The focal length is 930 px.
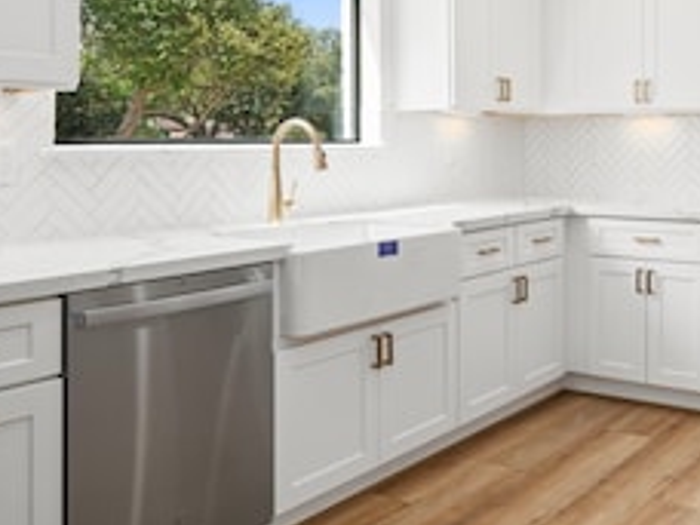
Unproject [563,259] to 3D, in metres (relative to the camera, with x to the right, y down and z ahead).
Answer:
(1.04, -0.01, 4.49)

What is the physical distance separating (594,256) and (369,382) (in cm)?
154

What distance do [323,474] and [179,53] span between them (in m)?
1.64

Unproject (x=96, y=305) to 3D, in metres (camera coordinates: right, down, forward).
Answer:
(-0.61, 0.09, 2.61)

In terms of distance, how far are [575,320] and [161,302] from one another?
2397mm

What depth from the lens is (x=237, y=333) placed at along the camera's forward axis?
115 inches

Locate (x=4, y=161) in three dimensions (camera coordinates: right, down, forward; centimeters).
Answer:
(-101, -33, 313)

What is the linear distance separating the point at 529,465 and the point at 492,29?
6.80 feet

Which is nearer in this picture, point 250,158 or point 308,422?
point 308,422

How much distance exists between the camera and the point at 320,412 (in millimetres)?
3226

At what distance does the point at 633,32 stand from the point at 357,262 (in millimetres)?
2169

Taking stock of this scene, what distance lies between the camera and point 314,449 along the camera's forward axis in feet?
10.6

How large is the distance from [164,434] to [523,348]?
1.91m

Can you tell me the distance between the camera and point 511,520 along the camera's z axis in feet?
10.5

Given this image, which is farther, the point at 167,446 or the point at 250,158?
the point at 250,158

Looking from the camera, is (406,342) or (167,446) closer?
(167,446)

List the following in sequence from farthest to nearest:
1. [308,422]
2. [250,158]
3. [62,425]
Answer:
1. [250,158]
2. [308,422]
3. [62,425]

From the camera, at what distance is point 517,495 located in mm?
3411

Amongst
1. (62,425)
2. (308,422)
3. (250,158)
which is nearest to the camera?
(62,425)

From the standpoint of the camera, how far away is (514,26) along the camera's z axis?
4.59 m

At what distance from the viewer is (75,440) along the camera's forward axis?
2619 mm

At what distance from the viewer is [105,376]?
265 centimetres

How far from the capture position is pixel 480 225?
3.91 m
